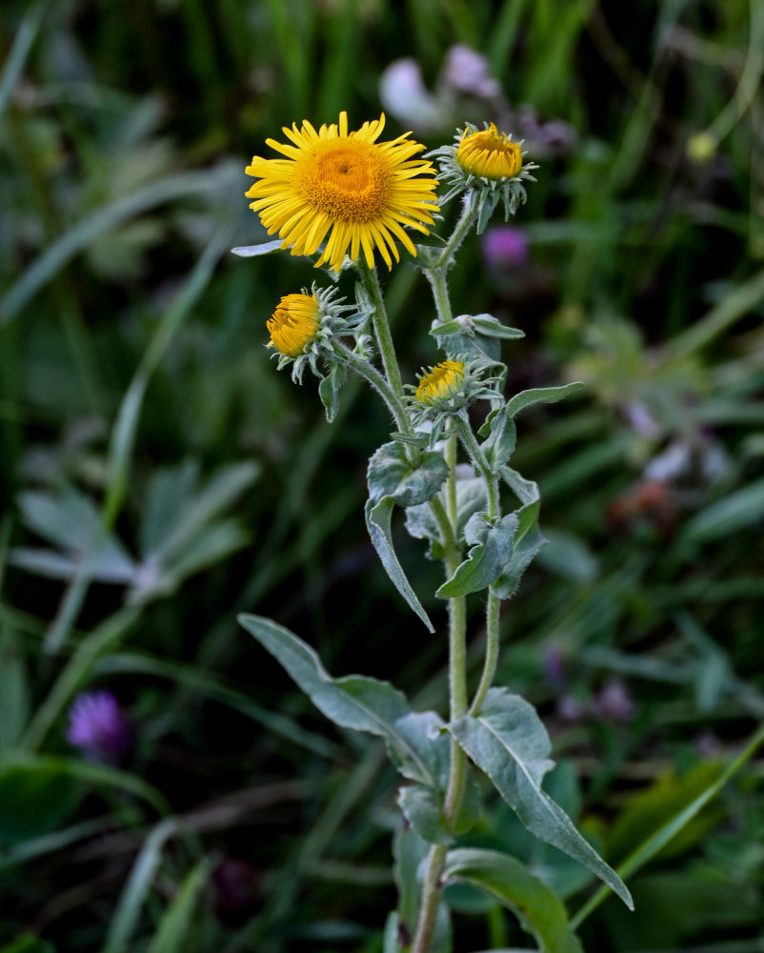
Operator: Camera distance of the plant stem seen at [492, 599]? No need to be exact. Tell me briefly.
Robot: Somewhere near 258 mm.
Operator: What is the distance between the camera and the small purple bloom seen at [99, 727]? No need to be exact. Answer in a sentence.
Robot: The small purple bloom seen at [99, 727] sits about 372 mm away.
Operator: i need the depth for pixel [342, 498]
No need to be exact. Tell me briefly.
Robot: Close to 446 mm.
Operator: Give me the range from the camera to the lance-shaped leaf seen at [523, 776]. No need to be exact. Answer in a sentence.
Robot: It's roughly 247 mm from the lens.
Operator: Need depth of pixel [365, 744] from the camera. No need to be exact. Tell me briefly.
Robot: About 402 mm from the camera.
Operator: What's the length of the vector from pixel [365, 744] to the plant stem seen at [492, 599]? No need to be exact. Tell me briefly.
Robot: About 156 mm, straight-line.
